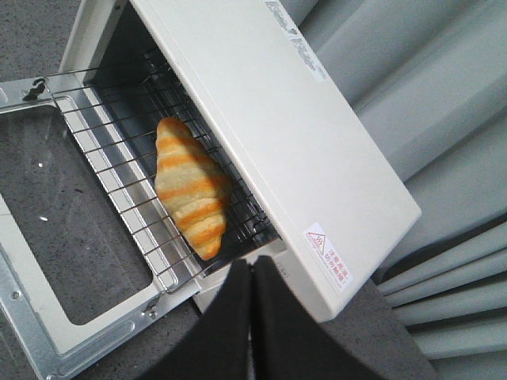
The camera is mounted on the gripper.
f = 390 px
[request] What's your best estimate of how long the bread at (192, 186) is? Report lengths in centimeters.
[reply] 12.2 centimeters
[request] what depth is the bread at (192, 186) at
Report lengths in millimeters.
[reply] 384 millimeters
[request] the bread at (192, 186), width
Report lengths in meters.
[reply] 0.068 meters
